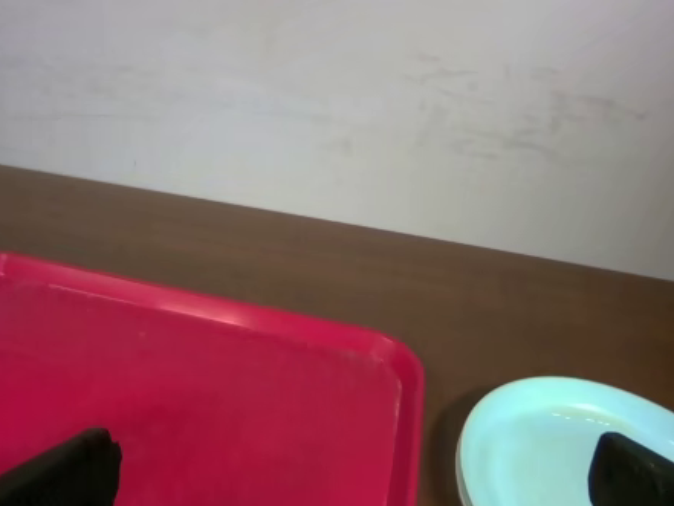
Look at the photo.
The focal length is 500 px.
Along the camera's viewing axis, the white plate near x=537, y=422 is 34.8 cm out.
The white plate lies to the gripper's right.
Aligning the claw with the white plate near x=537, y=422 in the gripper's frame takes 12.9 cm to the right and 16.9 cm down.
